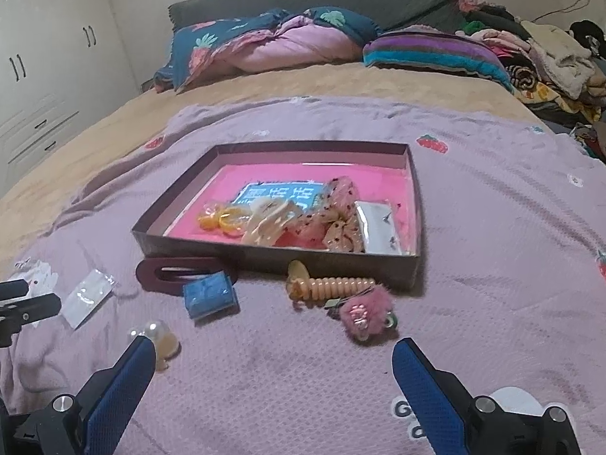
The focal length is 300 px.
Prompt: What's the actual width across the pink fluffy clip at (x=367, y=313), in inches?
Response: 1.5

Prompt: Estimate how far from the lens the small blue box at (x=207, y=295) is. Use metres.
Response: 0.253

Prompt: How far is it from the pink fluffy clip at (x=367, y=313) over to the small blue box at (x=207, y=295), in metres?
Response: 0.133

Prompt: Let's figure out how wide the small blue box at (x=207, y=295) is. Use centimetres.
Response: 4.5

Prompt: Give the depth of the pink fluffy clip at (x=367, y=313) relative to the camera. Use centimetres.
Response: 20.4

